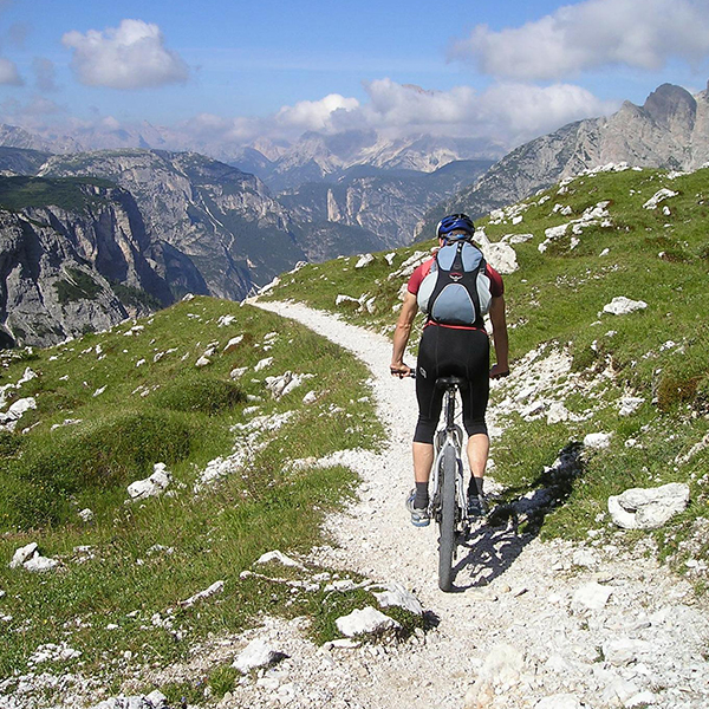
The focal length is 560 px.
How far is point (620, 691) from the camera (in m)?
4.551
